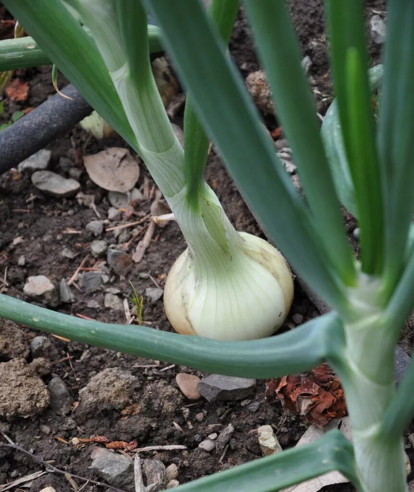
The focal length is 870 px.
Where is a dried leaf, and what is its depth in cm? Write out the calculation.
Location: (310, 395)
Edges: (266, 386), (345, 401)
Span in the image = √((345 - 266)² + (401 - 386)²) = 80 px
Real span ≈ 4.7 cm
Distance from the camera = focal length × real span / span in the image = 870 × 4.7 / 80 = 51.1 cm
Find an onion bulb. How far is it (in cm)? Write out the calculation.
Location: (225, 282)
Edges: (175, 203), (271, 333)
Span in the image = √((271 - 175)² + (333 - 203)²) = 162 px
Real span ≈ 10.0 cm
Distance from the camera = focal length × real span / span in the image = 870 × 10.0 / 162 = 53.7 cm
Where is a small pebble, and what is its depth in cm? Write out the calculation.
Location: (268, 441)
Edges: (262, 425), (273, 454)
Span in the image = √((273 - 262)² + (454 - 425)²) = 31 px
Real span ≈ 1.8 cm
Distance from the camera = focal length × real span / span in the image = 870 × 1.8 / 31 = 50.5 cm
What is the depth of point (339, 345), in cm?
36.8
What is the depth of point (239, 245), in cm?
54.5
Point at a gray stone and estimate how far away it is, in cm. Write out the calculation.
Location: (225, 387)
Edges: (197, 388), (254, 386)
Span in the image = √((254 - 197)² + (388 - 386)²) = 57 px
Real span ≈ 3.6 cm
Distance from the camera = focal length × real span / span in the image = 870 × 3.6 / 57 = 54.9 cm
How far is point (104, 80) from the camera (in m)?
0.45
